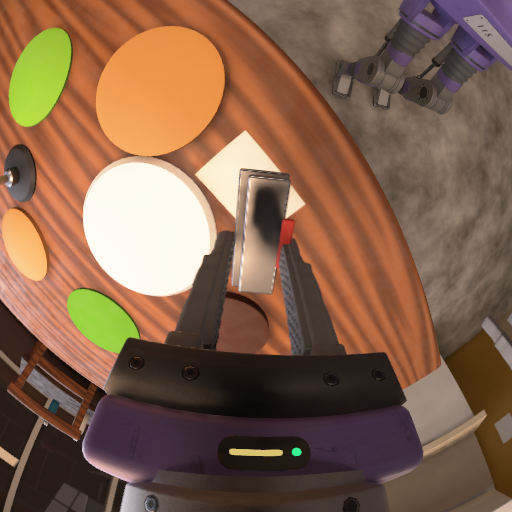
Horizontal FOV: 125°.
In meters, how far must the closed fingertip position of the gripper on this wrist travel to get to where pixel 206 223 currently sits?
0.169

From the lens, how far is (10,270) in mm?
382

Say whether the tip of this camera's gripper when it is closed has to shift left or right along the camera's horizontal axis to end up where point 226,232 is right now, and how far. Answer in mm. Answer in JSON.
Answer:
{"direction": "left", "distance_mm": 20}

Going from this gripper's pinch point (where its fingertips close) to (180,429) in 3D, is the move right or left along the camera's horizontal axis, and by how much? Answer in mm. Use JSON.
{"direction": "left", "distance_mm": 16}

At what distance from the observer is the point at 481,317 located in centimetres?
152.4

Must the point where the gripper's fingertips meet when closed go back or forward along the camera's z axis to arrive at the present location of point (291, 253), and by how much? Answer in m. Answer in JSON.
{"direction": "back", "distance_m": 0.028}

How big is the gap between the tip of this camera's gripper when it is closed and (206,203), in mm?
170

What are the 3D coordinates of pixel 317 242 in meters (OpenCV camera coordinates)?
(0.093, -0.020, 0.347)

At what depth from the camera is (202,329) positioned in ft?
0.261

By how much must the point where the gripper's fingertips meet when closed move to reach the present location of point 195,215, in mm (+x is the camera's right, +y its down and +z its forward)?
(-83, -47, 144)

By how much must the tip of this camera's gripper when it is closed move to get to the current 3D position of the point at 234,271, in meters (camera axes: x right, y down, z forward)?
(-0.016, 0.020, 0.008)

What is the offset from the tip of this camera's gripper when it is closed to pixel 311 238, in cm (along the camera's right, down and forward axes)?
(8.3, -1.7, 17.5)

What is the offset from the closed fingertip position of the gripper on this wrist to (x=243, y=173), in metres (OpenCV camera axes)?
(-0.008, -0.043, -0.027)

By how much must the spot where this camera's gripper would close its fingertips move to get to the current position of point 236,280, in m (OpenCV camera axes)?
(-0.015, 0.028, 0.011)

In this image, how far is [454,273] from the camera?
1.261 m

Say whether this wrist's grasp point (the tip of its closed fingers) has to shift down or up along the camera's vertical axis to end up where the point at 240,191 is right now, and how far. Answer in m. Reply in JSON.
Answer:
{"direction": "up", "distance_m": 0.033}

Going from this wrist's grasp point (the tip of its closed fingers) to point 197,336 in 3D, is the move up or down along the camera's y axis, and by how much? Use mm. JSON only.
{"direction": "down", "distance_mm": 36}

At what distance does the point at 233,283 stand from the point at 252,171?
3.38 inches
